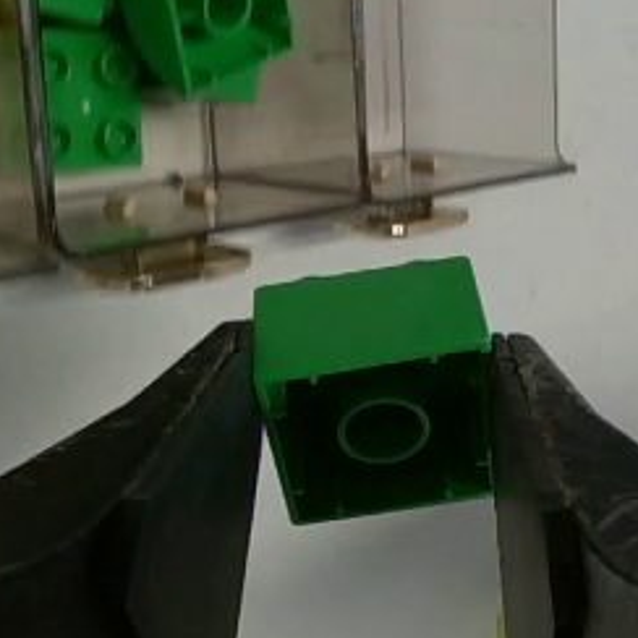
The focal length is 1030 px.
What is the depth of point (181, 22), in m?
0.22
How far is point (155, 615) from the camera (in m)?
0.09
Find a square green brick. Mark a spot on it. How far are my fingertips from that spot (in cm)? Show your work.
Where the fingertips would meet: pixel (377, 352), depth ≈ 14.9 cm
Square green brick: pixel (372, 359), depth ≈ 13.6 cm
Forward = object depth - fingertip depth = 13.6 - 14.9 = -1.3 cm
Right of the fingertips ≈ 0.0 cm
Down from the fingertips ≈ -0.1 cm
Total distance = √(forward² + right² + down²) = √((-1.3)² + 0.0² + (-0.1)²) = 1.3 cm
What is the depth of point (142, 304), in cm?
27.2
